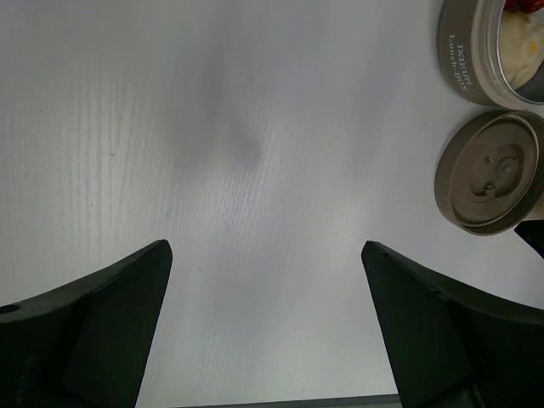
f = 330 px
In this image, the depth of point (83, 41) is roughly 201 mm.
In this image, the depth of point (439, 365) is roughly 84 mm.
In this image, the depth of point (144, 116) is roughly 223 mm.
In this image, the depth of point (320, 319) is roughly 321 mm.
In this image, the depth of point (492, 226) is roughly 325 mm.
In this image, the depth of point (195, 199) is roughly 251 mm.
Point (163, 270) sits 138 mm from the camera.
